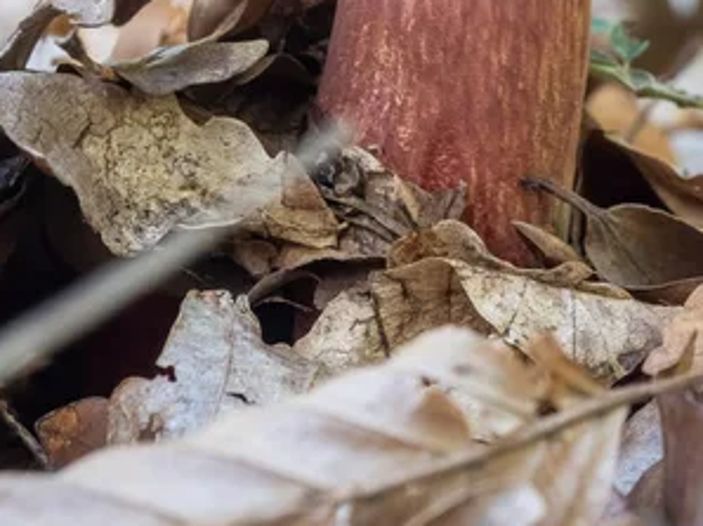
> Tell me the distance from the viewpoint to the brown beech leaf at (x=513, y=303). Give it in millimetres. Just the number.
287
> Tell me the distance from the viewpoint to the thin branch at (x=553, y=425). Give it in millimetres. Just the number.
230
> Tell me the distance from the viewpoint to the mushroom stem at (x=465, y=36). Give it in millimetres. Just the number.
310
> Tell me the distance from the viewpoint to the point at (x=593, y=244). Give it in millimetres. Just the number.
319
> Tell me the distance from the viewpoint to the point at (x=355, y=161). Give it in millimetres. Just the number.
306
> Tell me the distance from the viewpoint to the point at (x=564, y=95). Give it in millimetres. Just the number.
319
